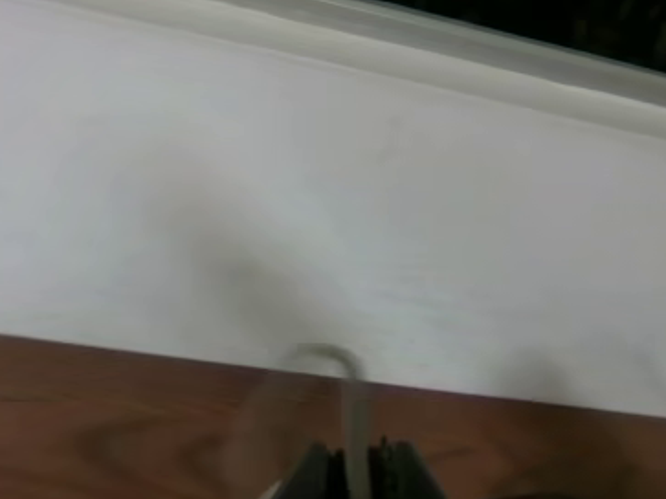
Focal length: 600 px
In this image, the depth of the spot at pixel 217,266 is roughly 0.518 m.
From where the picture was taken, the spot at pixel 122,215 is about 0.479 m away.
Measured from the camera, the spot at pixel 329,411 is 0.611 m away.
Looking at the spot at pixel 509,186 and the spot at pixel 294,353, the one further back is the spot at pixel 294,353.
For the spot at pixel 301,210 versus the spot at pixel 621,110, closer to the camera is the spot at pixel 621,110.
